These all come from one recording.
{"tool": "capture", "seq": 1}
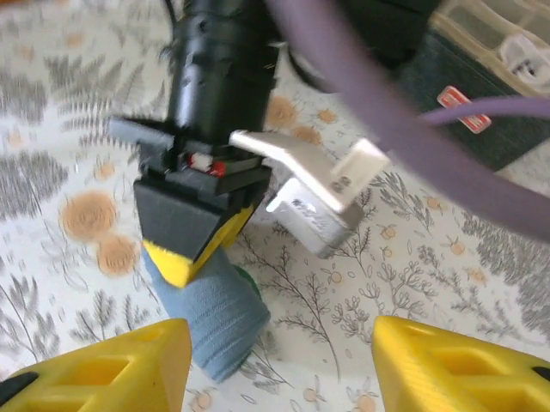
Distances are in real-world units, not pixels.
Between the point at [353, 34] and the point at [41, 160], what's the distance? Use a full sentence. The straight-line distance between the point at [353, 34] and the point at [41, 160] is 26.0 cm.
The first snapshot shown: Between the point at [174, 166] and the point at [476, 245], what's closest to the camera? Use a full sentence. Of the point at [476, 245] and the point at [174, 166], the one nearer the lens is the point at [174, 166].
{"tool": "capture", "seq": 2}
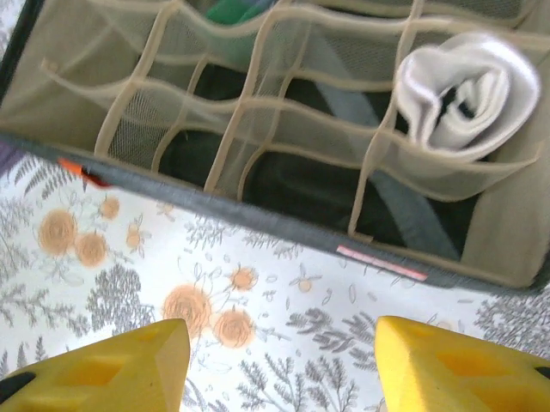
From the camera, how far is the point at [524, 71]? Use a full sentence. The point at [524, 71] appears at a camera distance of 15.9 cm.
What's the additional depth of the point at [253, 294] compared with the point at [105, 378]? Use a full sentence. The range offset of the point at [253, 294] beyond the point at [105, 378] is 18.6 cm.
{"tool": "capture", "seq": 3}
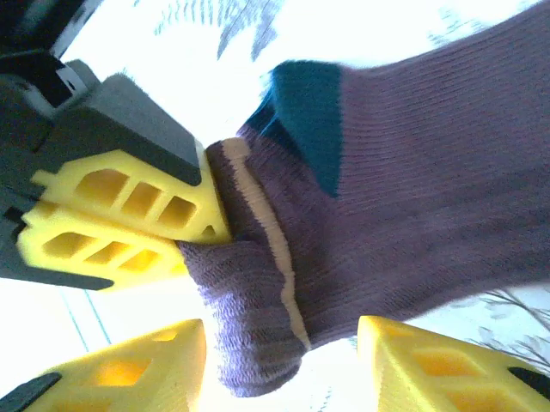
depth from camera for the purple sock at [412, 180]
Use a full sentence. Along the camera's viewing axis, the purple sock at [412, 180] is 10.8 cm out.
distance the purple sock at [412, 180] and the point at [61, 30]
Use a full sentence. Measured point to point, the purple sock at [412, 180] and the point at [61, 30] are 11.3 cm apart.
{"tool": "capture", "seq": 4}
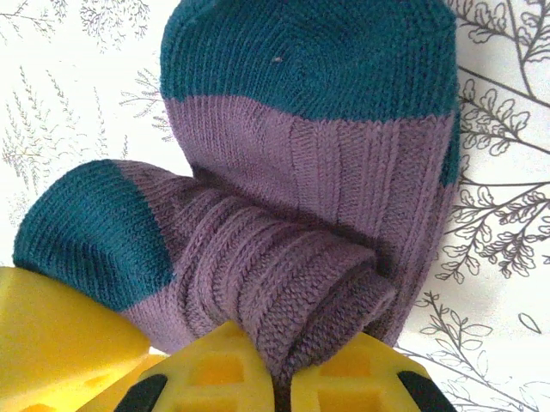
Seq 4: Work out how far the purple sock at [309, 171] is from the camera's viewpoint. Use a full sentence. As far as I can tell, the purple sock at [309, 171] is 8.4 cm from the camera.
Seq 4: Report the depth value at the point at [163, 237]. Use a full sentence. Relative to the camera, the point at [163, 237] sits at a depth of 8.7 cm.
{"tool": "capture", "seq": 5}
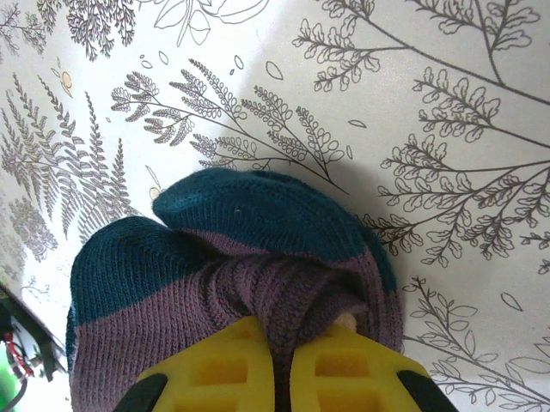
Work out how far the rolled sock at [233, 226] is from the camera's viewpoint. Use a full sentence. Looking through the camera, the rolled sock at [233, 226] is about 10.3 cm away.
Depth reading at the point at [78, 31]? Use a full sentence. The scene depth at the point at [78, 31] is 14.2 cm.
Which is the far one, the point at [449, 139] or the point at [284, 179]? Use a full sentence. Comparing how far the point at [449, 139] and the point at [284, 179] are from the camera, the farther is the point at [284, 179].
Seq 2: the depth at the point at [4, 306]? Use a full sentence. Relative to the camera, the point at [4, 306] sits at a depth of 30.4 cm.
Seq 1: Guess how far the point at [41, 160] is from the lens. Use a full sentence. The distance between the lens and the point at [41, 160] is 27.4 cm.
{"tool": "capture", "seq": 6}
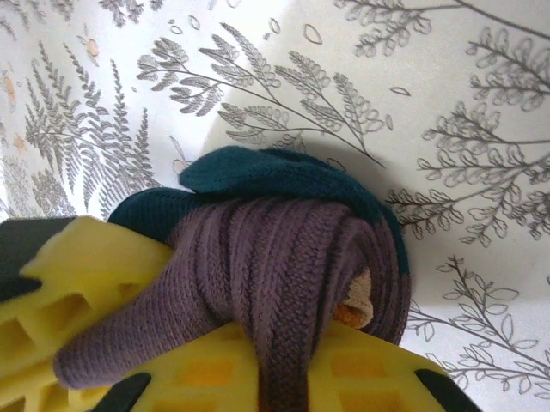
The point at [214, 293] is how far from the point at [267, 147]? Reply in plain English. Straight-line distance, the point at [267, 147] to the point at [214, 293]: 5.4 cm.
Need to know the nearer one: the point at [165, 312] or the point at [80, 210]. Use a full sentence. Checking the point at [165, 312] against the point at [80, 210], the one with less depth is the point at [165, 312].
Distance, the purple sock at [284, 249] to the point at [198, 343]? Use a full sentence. Measured point to point, the purple sock at [284, 249] and the point at [198, 343] are 2.9 cm apart.
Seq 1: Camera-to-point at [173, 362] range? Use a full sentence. Along the camera's viewing axis, the point at [173, 362] is 8.1 cm out.
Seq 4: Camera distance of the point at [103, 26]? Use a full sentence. As far as I can tell, the point at [103, 26] is 13.5 cm from the camera.
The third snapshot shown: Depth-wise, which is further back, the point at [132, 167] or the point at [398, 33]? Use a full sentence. Given the point at [132, 167] and the point at [398, 33], the farther one from the lens is the point at [398, 33].
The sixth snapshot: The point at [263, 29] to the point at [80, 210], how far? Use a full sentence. The distance from the point at [263, 29] to the point at [80, 210] is 19.2 cm.
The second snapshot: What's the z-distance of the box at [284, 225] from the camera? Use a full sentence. The z-distance from the camera to the box at [284, 225] is 16.4 cm.
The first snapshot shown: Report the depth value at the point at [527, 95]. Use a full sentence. In camera coordinates, the point at [527, 95] has a depth of 29.4 cm.
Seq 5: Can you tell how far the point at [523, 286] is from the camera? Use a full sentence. The camera is separated from the point at [523, 286] by 7.9 cm.
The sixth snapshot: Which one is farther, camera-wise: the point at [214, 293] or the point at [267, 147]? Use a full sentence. Depth comparison of the point at [214, 293] and the point at [267, 147]: the farther is the point at [267, 147].
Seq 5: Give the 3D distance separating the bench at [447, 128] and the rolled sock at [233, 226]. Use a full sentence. The segment joining the bench at [447, 128] and the rolled sock at [233, 226] has a length of 6.4 cm.
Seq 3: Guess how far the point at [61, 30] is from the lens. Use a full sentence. As far as I can tell, the point at [61, 30] is 9.2 cm from the camera.
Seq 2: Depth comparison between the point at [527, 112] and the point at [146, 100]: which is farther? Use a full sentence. Measured from the camera, the farther of the point at [527, 112] and the point at [146, 100] is the point at [146, 100].
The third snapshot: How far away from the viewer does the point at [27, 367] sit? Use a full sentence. The picture puts the point at [27, 367] at a depth of 29.1 cm.
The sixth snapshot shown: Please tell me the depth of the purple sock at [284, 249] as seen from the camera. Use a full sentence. The camera is separated from the purple sock at [284, 249] by 7.3 cm.
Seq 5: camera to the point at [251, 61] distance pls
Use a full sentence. The camera sees the point at [251, 61] at a depth of 10.0 cm.
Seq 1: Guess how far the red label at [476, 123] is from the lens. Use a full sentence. Along the camera's viewing axis, the red label at [476, 123] is 28.4 cm out.
